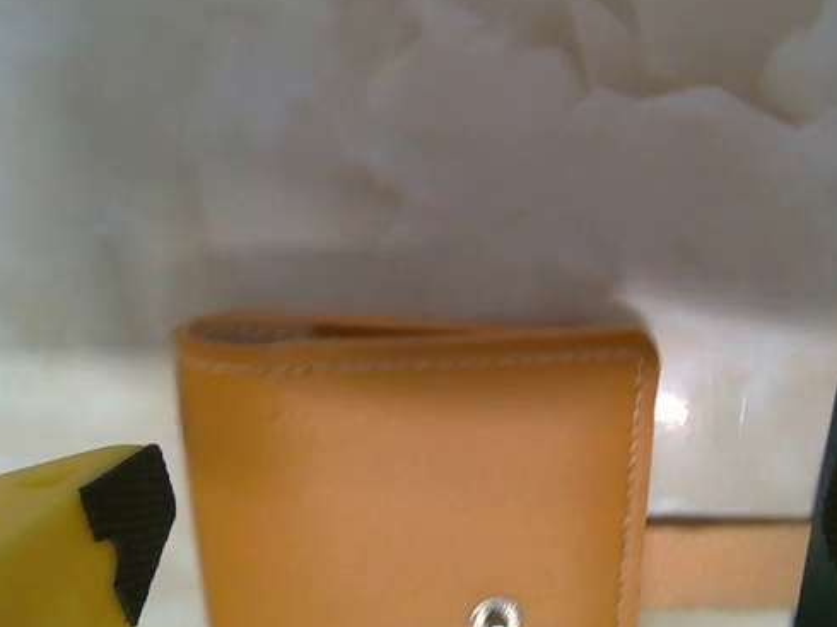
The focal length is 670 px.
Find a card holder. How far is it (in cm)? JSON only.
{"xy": [410, 480], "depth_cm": 10.5}
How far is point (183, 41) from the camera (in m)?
0.097
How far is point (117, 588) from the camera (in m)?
0.083
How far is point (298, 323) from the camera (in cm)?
11.1
